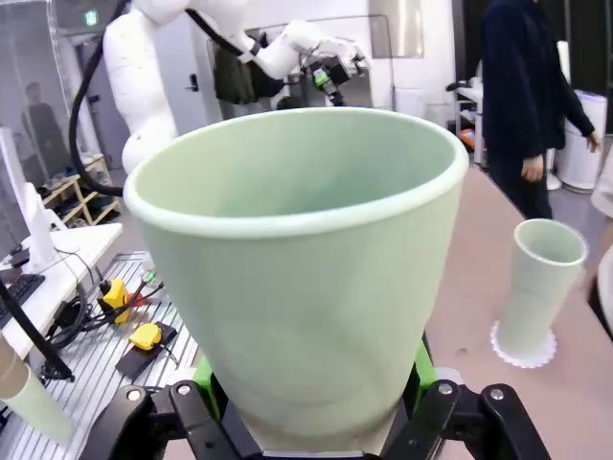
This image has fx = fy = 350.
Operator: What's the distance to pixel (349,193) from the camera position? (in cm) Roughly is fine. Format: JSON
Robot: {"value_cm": 12}
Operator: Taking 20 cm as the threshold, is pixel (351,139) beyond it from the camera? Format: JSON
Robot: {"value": false}
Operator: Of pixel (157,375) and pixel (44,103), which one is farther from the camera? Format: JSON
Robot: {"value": "pixel (44,103)"}
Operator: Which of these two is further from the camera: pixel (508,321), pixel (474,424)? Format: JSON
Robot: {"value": "pixel (508,321)"}
